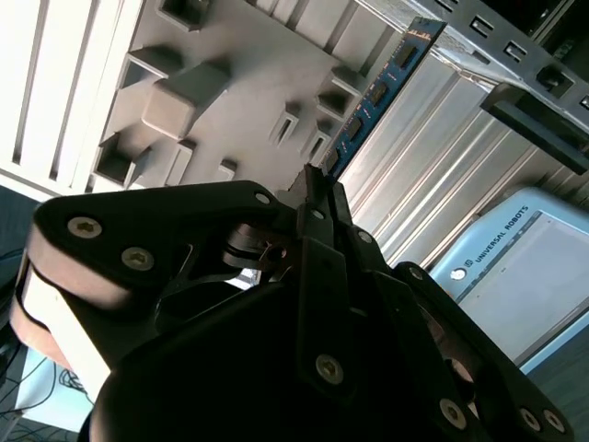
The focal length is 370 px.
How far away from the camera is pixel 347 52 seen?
33.4cm

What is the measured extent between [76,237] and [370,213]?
372 mm

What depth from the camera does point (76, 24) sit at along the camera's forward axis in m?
0.327

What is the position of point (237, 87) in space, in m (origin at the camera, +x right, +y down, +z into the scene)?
(-0.053, -0.124, 0.347)

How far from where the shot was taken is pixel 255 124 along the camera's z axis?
364 millimetres

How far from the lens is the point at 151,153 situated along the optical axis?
38.2 centimetres

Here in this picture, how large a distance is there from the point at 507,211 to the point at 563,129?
0.179 meters

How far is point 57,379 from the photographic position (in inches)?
66.29

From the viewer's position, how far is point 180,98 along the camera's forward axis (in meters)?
0.219

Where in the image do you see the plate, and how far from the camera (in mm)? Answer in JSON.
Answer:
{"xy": [230, 83], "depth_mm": 345}

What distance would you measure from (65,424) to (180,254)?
2339 millimetres

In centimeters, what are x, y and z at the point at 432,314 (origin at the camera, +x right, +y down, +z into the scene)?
(4.2, 2.9, 10.9)

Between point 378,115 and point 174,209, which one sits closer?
point 174,209

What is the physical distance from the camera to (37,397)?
1.752 metres

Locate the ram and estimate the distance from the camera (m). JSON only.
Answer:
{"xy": [374, 97], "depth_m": 0.156}

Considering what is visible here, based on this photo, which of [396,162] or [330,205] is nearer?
[330,205]

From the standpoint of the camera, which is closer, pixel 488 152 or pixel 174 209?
pixel 174 209

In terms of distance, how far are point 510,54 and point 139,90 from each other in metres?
0.310

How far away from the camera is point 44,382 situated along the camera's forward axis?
170.0 centimetres
